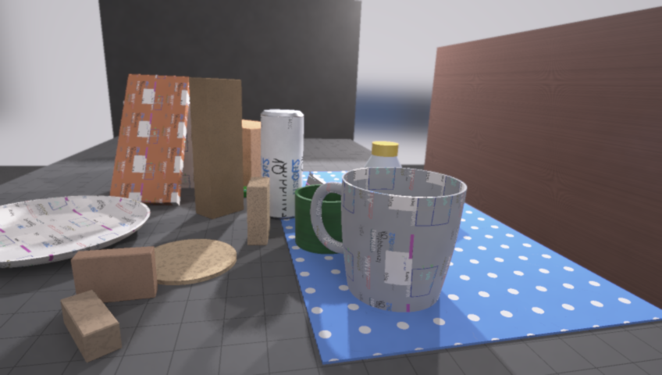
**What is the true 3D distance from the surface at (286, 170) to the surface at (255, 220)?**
8.7 cm

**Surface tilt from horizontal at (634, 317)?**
2 degrees

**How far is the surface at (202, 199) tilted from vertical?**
0 degrees

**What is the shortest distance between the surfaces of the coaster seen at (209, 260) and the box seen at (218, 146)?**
7.1 cm

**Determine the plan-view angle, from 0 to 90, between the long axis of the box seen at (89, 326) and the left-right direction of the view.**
44 degrees

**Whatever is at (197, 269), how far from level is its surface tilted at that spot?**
0 degrees

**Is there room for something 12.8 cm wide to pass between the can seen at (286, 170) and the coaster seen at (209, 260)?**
no

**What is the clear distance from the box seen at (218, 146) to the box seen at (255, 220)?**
6.4 cm

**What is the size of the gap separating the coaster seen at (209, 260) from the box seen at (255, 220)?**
1.9 cm

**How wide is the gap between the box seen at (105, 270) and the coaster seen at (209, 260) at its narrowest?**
0.8 cm

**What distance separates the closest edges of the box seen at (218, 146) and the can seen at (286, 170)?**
2.9 cm

